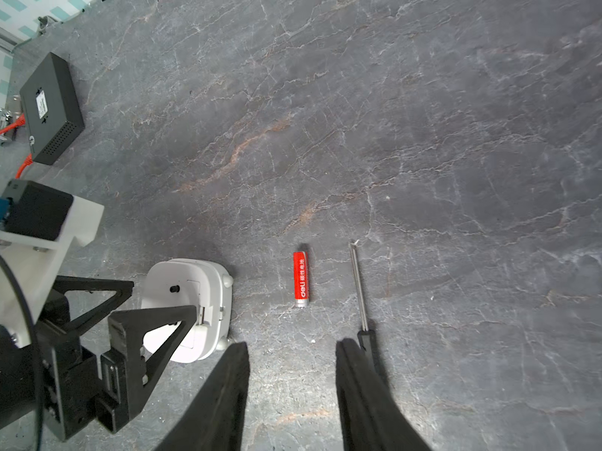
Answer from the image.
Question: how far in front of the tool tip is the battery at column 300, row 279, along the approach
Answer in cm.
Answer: 12.6 cm.

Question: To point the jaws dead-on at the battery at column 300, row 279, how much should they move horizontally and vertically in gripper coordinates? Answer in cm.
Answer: Right by 0.6 cm, then down by 6.6 cm.

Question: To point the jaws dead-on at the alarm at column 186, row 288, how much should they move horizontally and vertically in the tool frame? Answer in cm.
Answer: Left by 10.6 cm, then down by 8.2 cm.

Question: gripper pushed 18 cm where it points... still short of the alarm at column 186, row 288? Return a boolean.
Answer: False

